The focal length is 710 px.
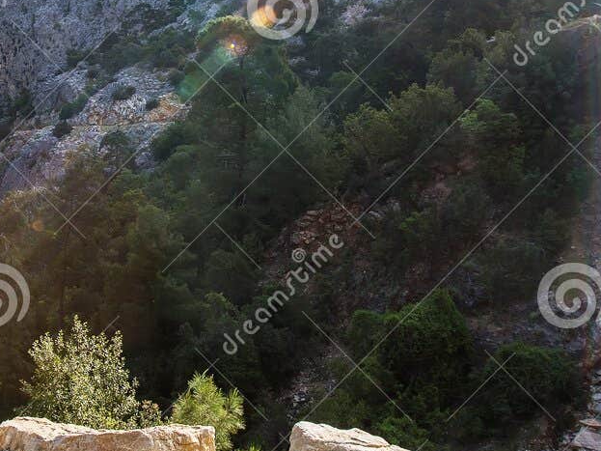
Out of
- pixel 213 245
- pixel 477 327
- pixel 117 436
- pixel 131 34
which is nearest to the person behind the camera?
pixel 117 436

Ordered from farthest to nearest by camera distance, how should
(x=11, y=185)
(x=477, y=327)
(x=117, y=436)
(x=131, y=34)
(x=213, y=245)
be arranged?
1. (x=131, y=34)
2. (x=11, y=185)
3. (x=213, y=245)
4. (x=477, y=327)
5. (x=117, y=436)

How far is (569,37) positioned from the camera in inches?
833

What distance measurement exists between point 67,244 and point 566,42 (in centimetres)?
1447

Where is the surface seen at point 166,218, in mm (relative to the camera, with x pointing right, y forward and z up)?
(-3441, 17669, 178)

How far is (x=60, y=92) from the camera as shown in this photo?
4486cm

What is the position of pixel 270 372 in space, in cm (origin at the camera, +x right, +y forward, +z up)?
(-84, 1720, -340)

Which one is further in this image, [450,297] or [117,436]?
[450,297]

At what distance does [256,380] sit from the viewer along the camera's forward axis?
1663 cm

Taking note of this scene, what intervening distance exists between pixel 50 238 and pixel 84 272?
4.11ft

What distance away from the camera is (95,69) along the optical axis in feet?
150

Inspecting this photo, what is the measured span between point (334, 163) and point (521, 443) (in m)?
9.68

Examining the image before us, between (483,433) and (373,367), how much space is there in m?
2.30

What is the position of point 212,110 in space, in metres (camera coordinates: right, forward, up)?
(-2.92, 22.74, 3.74)

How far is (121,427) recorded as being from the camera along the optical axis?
8.46m

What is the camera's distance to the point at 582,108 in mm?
19807

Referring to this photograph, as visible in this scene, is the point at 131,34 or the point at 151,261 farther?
the point at 131,34

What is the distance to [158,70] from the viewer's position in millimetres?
41054

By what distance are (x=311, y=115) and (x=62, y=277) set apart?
962 cm

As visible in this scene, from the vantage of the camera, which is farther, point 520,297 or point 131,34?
point 131,34

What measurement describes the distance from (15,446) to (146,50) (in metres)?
41.6

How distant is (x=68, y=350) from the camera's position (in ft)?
28.9

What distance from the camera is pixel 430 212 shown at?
18671 mm
